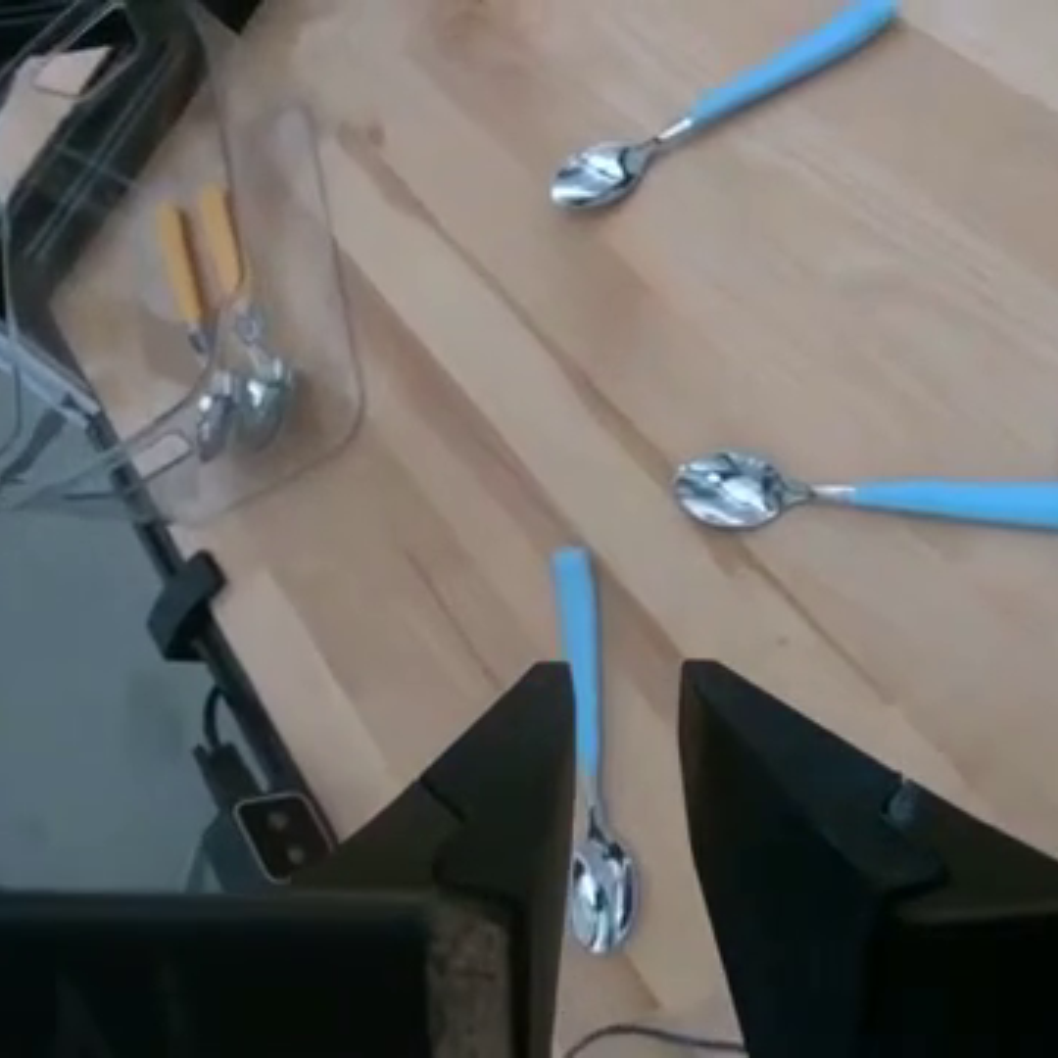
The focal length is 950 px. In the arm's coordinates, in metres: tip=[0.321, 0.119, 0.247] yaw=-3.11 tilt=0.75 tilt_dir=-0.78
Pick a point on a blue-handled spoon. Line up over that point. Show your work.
Blue-handled spoon: at (601, 171)
Where the gripper would land: (963, 691)
Error right in the picture: about -0.130 m
Error up in the picture: about 0.223 m
Picture right, in the arm's axes = (cos(yaw), sin(yaw)) = (cos(-3.11), sin(-3.11)) = (-1.000, -0.032)
Picture up, in the arm's axes = (-sin(yaw), cos(yaw)) = (0.032, -1.000)
Move = error right * picture right + error up * picture up = -0.130 * (-1.000, -0.032) + 0.223 * (0.032, -1.000) = (0.137, -0.219) m
Goal = tip + move = (0.321, 0.119) + (0.137, -0.219) = (0.458, -0.100) m
Distance to move = sqrt(0.137^2 + (-0.219)^2) = 0.258 m
Lined up already (within 0.02 m)? 0.258 >= 0.02, so no
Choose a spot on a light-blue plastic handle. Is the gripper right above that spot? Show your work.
Light-blue plastic handle: at (824, 45)
Where the gripper would land: (963, 691)
Error right in the picture: about -0.035 m
Error up in the picture: about 0.255 m
Picture right, in the arm's axes = (cos(yaw), sin(yaw)) = (cos(-3.11), sin(-3.11)) = (-1.000, -0.032)
Picture up, in the arm's axes = (-sin(yaw), cos(yaw)) = (0.032, -1.000)
Move = error right * picture right + error up * picture up = -0.035 * (-1.000, -0.032) + 0.255 * (0.032, -1.000) = (0.043, -0.254) m
Goal = tip + move = (0.321, 0.119) + (0.043, -0.254) = (0.364, -0.135) m
Distance to move = sqrt(0.043^2 + (-0.254)^2) = 0.258 m
Lined up (within 0.02 m)? 0.258 >= 0.02, so no
